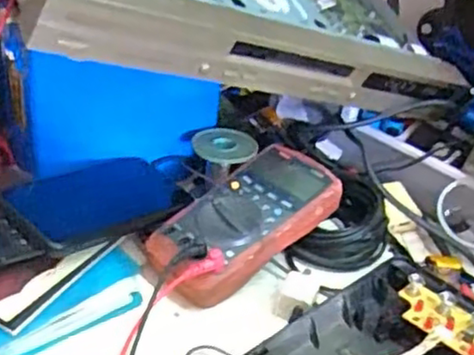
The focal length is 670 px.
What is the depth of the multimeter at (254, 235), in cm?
56.4
